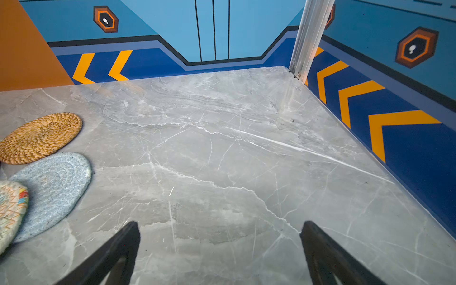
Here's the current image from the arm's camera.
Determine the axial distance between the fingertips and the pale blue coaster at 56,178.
Roughly 0.104 m ahead of the tips.
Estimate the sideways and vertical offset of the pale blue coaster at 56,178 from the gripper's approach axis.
It's 0.214 m to the left and 0.050 m down in the gripper's frame.
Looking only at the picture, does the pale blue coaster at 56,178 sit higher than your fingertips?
Yes.
